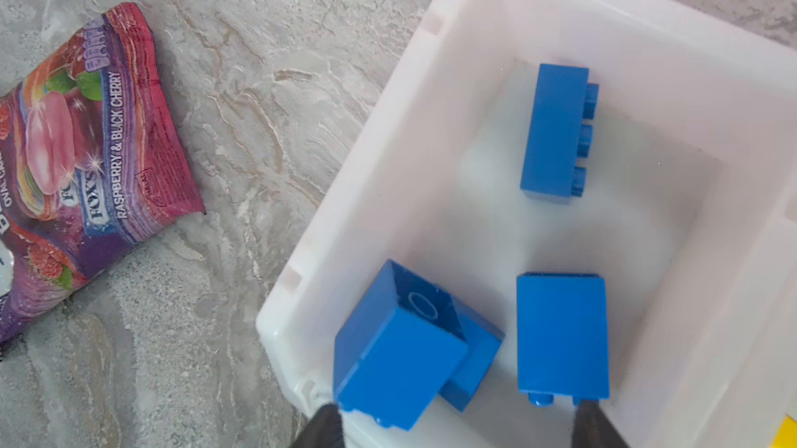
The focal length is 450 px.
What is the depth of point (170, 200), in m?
0.23
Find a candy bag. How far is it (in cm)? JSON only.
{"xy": [69, 165], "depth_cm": 23.1}
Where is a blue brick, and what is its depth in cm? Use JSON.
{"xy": [559, 301], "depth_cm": 16.4}
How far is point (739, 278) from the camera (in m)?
0.11
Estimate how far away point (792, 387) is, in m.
0.11
